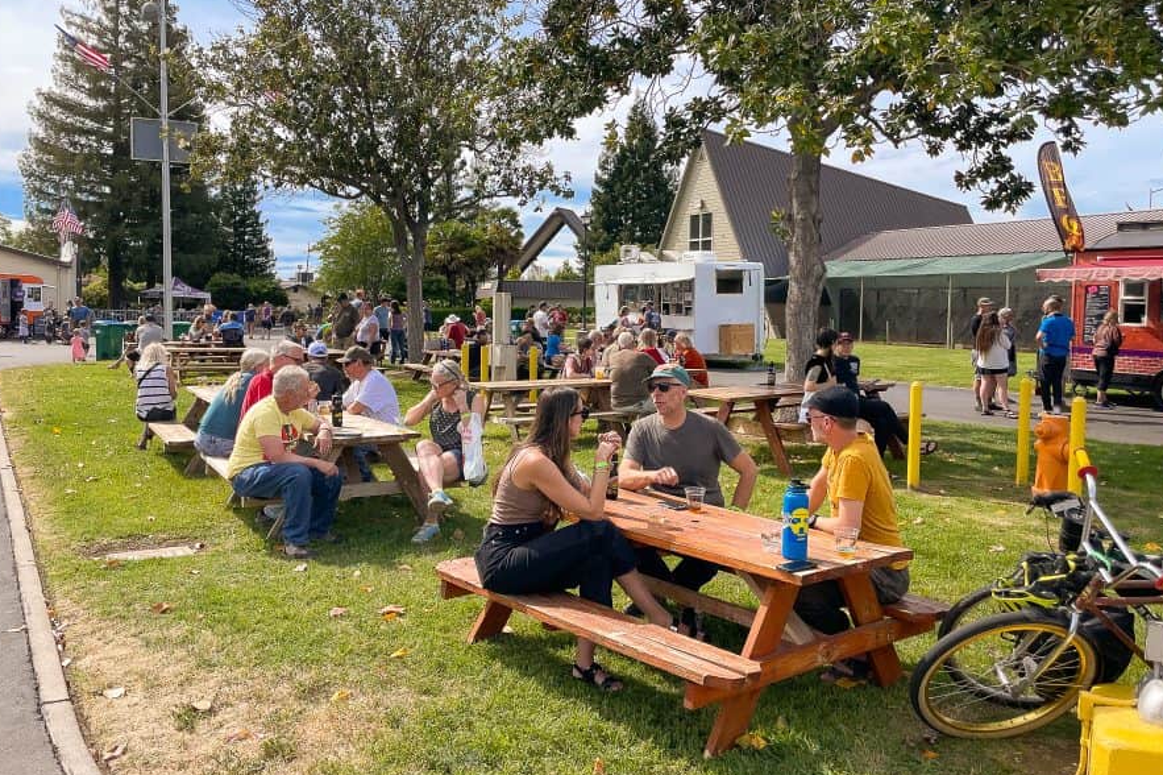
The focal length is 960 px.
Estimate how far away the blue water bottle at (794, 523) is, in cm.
393.8
